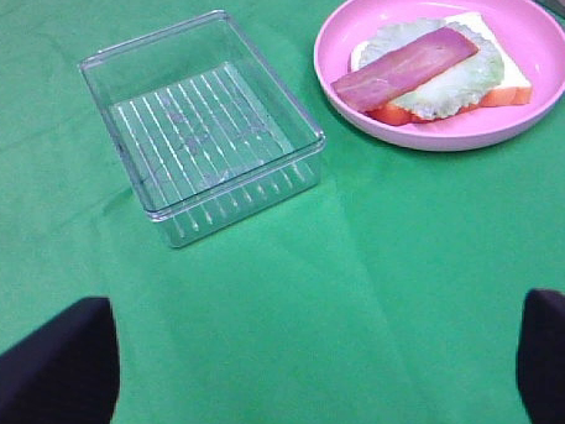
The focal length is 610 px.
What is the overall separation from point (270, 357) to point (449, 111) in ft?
0.757

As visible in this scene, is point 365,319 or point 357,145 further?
point 357,145

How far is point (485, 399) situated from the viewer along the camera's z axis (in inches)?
13.98

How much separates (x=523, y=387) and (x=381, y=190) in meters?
0.340

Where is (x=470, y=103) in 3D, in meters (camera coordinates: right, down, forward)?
(0.149, -0.086, 0.474)

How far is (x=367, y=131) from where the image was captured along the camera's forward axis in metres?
0.471

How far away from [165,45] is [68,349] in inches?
18.13

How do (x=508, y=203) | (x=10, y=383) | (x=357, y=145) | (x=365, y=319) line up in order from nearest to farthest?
(x=10, y=383), (x=365, y=319), (x=508, y=203), (x=357, y=145)

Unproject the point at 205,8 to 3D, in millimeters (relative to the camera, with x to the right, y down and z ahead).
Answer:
(-78, -209, 621)

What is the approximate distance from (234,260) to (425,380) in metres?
0.150

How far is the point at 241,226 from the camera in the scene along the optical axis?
447mm

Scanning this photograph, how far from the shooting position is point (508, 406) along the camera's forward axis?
1.154ft

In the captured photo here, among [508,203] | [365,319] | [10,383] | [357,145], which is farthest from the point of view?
[357,145]

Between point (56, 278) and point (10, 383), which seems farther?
point (56, 278)

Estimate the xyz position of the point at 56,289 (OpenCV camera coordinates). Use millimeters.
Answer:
(-154, 53, 432)

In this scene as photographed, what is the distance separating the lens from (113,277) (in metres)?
0.433

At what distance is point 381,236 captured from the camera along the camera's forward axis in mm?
429

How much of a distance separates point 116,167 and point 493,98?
1.011ft

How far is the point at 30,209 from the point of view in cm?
47.9

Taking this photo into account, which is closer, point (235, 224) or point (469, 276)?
point (469, 276)

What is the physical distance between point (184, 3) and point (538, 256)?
430 millimetres

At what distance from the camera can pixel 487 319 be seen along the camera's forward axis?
15.12 inches

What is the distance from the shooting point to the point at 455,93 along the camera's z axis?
47.2cm
